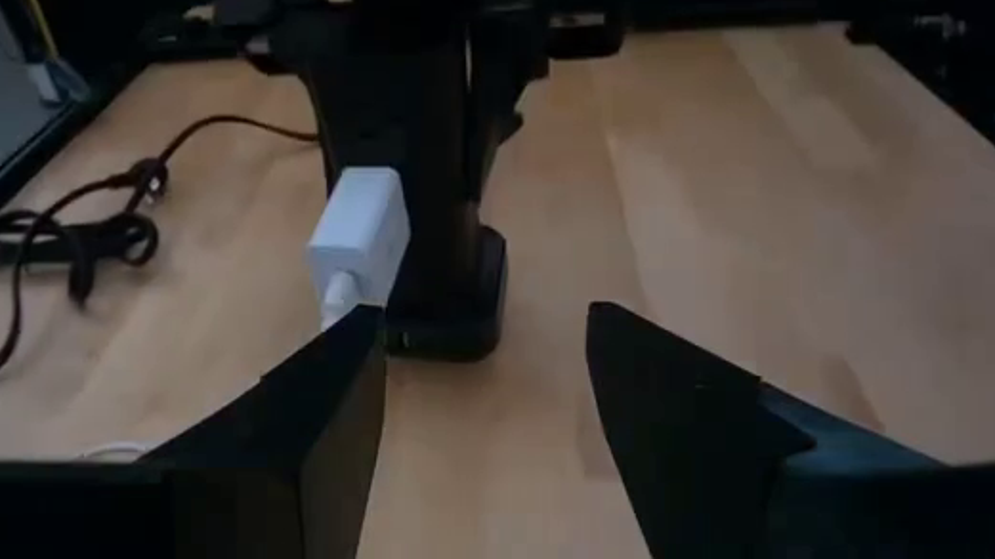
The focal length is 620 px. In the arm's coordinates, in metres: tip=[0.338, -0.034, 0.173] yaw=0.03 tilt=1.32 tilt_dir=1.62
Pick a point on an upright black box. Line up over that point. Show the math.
Upright black box: at (430, 159)
Spot straight below the gripper: below the image
Offset right in the image ~ -0.011 m
Offset up in the image ~ 0.139 m
Image right, in the arm's axes = (cos(yaw), sin(yaw)) = (cos(0.03), sin(0.03)) = (1.000, 0.030)
Image up, in the arm's axes = (-sin(yaw), cos(yaw)) = (-0.030, 1.000)
Move = offset right * image right + offset up * image up = -0.011 * (1.000, 0.030) + 0.139 * (-0.030, 1.000) = (-0.015, 0.139) m
Target = tip + move = (0.338, -0.034) + (-0.015, 0.139) = (0.323, 0.105) m
Length of the move = sqrt((-0.015)**2 + 0.139**2) = 0.140 m
Lined up before moving (within 0.02 m)? 0.140 >= 0.02, so no
